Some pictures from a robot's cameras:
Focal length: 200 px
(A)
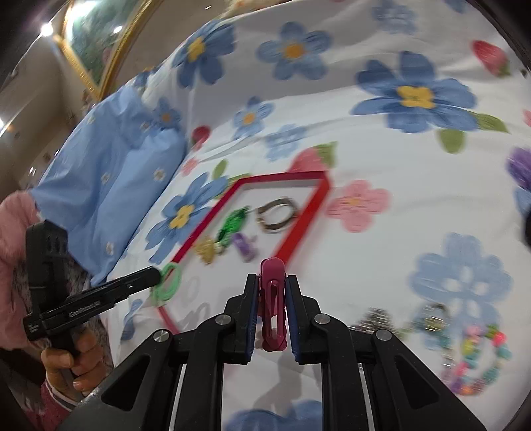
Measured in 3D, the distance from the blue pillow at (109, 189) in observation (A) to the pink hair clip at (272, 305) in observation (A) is 81.8 cm.
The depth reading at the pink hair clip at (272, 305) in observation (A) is 11.5 cm.
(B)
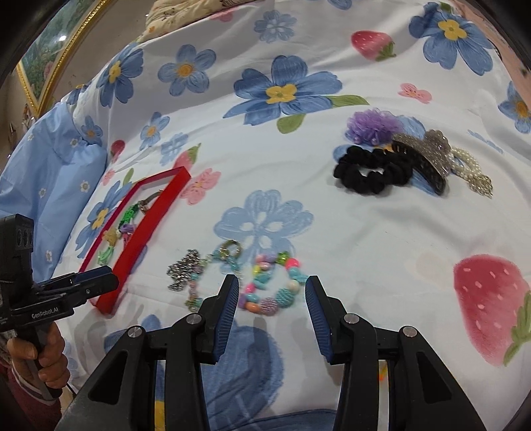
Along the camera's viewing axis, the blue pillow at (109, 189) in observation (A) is 60.7 cm out.
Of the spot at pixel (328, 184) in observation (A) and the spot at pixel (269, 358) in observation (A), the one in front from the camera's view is the spot at pixel (269, 358) in observation (A).
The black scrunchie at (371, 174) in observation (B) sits 17.6 cm from the camera.
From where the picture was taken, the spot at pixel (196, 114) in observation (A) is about 58.6 cm away.
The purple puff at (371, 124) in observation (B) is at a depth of 22.1 cm.
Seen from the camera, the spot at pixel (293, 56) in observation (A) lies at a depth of 35.0 cm.
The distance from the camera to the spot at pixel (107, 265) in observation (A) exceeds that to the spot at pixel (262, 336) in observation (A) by 39.9 cm.
